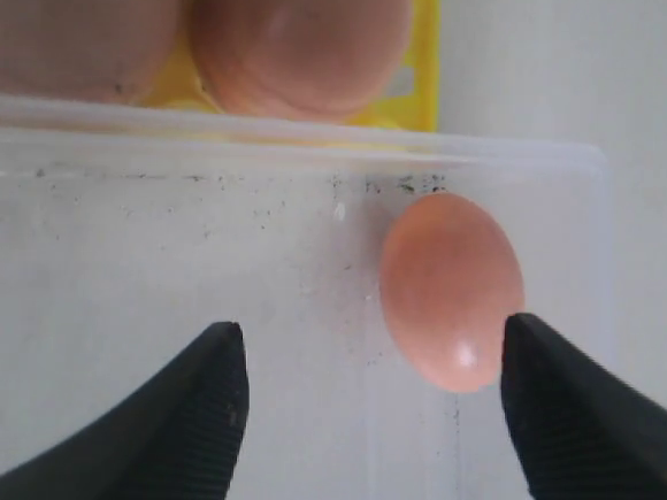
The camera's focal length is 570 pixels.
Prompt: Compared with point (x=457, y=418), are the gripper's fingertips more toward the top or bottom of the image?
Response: top

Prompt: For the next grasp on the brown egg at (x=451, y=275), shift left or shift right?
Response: right

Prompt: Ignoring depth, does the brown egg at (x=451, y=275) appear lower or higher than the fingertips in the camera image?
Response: higher

